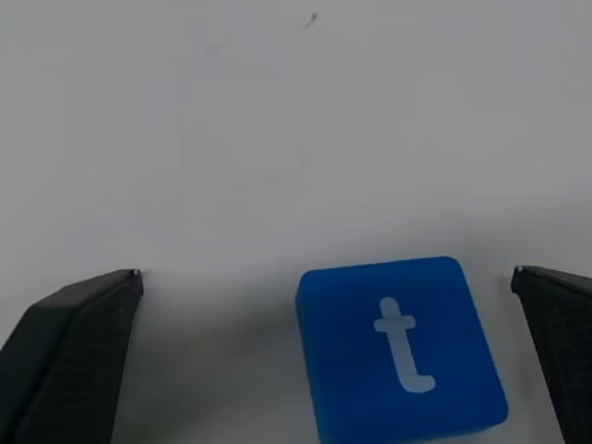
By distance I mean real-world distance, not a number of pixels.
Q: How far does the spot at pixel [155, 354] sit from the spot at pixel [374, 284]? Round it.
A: 0.04 metres
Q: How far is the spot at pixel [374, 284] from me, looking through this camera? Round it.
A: 0.10 metres
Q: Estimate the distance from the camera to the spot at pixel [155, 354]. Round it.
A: 0.10 metres
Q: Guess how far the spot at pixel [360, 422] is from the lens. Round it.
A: 0.08 metres
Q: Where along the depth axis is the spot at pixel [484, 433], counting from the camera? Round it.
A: 0.10 metres
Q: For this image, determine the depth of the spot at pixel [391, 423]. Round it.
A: 0.09 metres
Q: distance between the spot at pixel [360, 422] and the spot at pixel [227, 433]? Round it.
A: 0.02 metres
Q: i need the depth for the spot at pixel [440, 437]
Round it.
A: 0.09 metres
